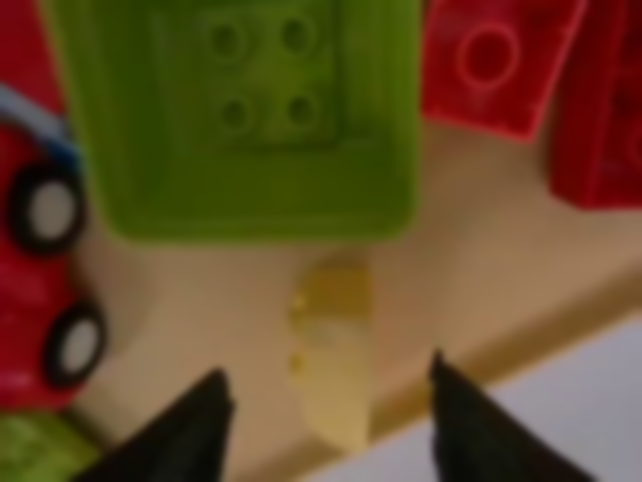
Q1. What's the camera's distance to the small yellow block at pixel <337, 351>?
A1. Roughly 109 millimeters

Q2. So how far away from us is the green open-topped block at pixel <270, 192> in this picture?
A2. Roughly 87 millimeters

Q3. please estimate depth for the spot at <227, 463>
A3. Roughly 169 millimeters

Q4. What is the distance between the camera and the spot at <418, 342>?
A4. Roughly 141 millimeters

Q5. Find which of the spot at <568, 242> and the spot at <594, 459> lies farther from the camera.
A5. The spot at <594, 459>

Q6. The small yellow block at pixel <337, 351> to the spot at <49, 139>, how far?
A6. Roughly 99 millimeters

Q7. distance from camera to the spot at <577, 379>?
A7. Roughly 146 millimeters

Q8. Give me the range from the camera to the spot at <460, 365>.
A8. Roughly 143 millimeters

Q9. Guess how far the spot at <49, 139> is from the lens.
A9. Roughly 107 millimeters

